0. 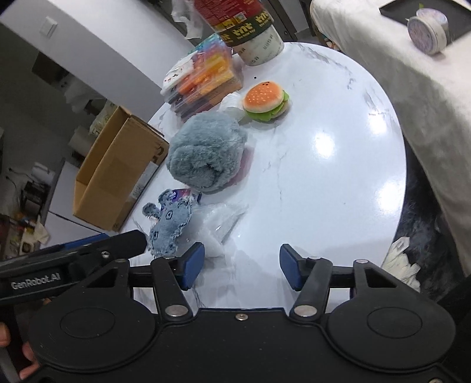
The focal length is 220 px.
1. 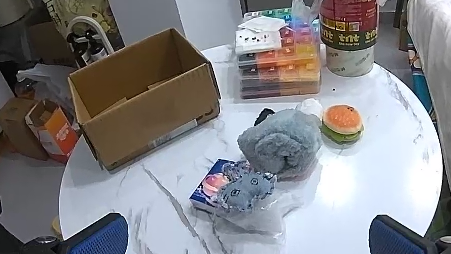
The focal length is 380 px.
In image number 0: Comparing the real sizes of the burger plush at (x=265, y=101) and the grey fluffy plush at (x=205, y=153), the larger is the grey fluffy plush.
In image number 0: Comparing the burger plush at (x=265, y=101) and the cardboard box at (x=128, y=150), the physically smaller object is the burger plush.
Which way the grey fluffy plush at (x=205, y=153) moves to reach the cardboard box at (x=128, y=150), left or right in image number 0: left.
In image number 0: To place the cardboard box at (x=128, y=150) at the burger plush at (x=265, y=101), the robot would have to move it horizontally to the right in the image.
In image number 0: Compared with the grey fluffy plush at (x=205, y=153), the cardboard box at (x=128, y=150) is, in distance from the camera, farther.
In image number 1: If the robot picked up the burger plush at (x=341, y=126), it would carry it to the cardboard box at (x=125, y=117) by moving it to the left in the frame.
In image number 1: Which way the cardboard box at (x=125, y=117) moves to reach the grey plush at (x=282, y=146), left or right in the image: right.
